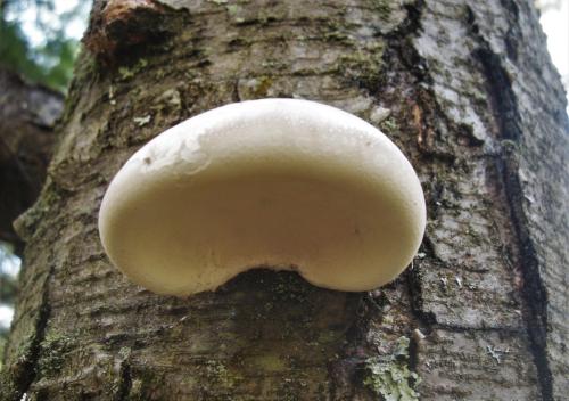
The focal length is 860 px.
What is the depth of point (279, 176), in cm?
38.3
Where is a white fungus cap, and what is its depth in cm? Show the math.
Location: (265, 199)
Edge pixels: (101, 209), (422, 193)
Span in the image = sqrt((422 - 101)^2 + (209 - 193)^2) = 321 px
True span: about 15.0 cm
Distance from the camera = focal length * true span / span in the image = 860 * 15.0 / 321 = 40.2 cm
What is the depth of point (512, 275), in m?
0.485
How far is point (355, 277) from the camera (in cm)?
42.9
